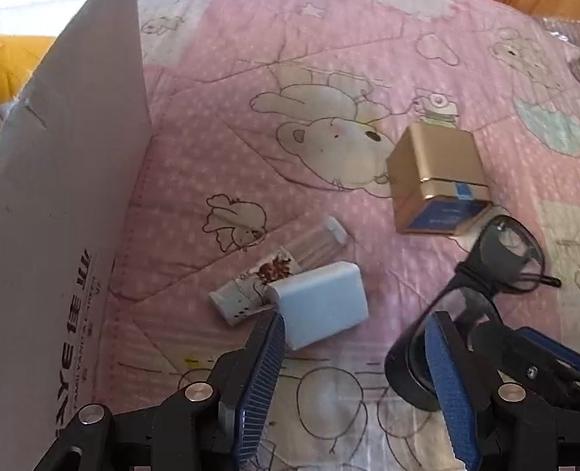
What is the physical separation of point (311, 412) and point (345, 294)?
0.062 metres

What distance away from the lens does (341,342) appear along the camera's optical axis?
187mm

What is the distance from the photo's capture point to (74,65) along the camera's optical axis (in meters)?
0.105

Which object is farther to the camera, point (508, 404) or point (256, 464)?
point (256, 464)

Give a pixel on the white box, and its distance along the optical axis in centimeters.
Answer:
[40, 246], 10.3 centimeters

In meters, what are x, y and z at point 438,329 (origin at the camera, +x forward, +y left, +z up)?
(0.104, -0.044, -0.029)

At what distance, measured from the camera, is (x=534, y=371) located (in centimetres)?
12.0

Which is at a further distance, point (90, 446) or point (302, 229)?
point (302, 229)

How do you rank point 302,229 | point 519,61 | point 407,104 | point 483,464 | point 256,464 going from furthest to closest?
point 519,61, point 407,104, point 302,229, point 256,464, point 483,464

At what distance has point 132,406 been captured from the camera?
0.158 meters

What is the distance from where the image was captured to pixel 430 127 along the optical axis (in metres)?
0.202

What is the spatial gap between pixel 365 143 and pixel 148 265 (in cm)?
15.9

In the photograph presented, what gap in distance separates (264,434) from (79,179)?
138mm

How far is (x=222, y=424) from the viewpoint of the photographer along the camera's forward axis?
0.074 meters

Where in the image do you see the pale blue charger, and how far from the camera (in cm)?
(319,304), 17.1 cm

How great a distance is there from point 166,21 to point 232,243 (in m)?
0.219

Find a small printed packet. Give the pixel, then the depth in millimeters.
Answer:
(252,289), 184 millimeters

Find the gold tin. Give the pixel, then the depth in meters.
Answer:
(438, 178), 0.186 meters

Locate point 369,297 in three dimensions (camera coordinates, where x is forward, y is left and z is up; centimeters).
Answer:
(20.0, -4.3, -3.4)

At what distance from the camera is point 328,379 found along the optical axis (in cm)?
17.7

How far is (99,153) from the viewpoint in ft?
0.473
